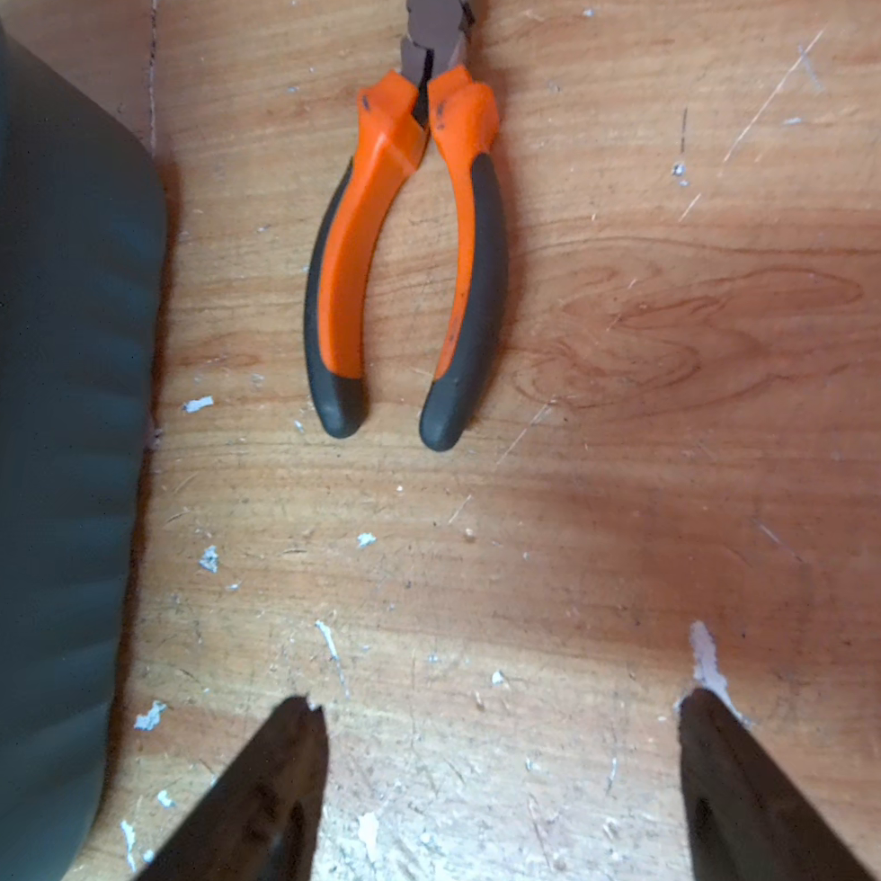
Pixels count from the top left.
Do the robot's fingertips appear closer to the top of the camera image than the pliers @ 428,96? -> No.
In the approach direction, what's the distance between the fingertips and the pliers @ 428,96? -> Looking down the gripper's axis, the fingertips are behind the pliers @ 428,96 by 0.117m.
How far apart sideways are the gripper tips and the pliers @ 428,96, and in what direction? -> Lining my fingers up with the pliers @ 428,96 takes a sideways move of 0.021m to the left.
